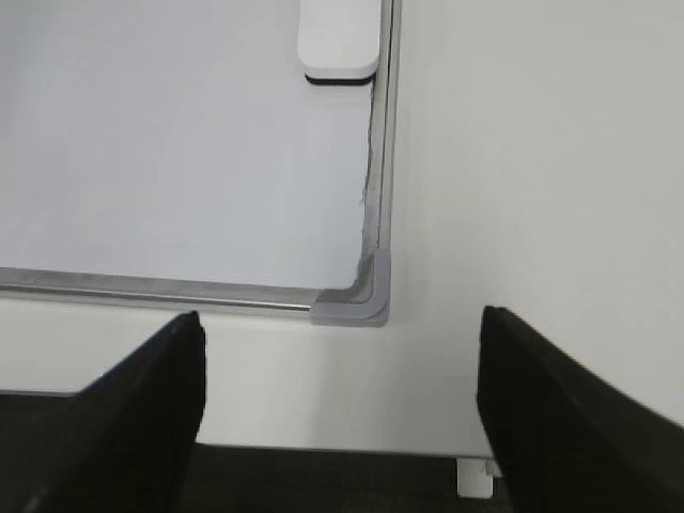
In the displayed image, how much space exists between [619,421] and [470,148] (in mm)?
312

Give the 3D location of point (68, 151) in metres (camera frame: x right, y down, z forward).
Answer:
(-0.199, -0.062, 0.383)

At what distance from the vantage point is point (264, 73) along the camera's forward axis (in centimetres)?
40.7

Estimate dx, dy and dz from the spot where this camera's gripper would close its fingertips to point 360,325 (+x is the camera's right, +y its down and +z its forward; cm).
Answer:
(1.1, 2.7, 19.2)

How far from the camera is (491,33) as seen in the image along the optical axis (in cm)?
41.8

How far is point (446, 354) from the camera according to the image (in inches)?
12.08

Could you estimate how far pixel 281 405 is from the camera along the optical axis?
0.981 ft

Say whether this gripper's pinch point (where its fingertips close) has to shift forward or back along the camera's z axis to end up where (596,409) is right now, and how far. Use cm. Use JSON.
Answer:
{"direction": "back", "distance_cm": 4.1}

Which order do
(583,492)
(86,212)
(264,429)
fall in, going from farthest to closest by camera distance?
1. (86,212)
2. (264,429)
3. (583,492)

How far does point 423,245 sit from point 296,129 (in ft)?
0.416

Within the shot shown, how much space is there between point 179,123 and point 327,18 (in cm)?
13.9

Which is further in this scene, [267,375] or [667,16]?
[667,16]

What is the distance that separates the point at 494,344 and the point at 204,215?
27.6cm

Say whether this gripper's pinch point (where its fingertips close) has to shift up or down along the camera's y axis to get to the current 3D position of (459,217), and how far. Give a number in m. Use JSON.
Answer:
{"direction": "up", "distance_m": 0.038}

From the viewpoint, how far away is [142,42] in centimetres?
42.9

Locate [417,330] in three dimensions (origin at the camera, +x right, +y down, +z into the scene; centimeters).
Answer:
(4.4, 5.6, 31.4)

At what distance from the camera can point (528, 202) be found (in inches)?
13.76

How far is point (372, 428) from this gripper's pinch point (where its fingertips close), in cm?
18.9

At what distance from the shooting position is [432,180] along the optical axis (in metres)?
0.361

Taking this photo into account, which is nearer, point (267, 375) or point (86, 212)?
point (267, 375)

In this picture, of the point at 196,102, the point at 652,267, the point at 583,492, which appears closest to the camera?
the point at 583,492

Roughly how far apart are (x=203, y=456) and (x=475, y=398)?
155mm

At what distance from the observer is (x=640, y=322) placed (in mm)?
309

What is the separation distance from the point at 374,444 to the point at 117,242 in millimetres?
207

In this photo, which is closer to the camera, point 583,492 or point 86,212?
point 583,492

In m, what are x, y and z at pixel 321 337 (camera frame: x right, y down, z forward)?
(-0.014, 0.060, 0.315)

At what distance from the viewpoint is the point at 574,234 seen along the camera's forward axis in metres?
0.337
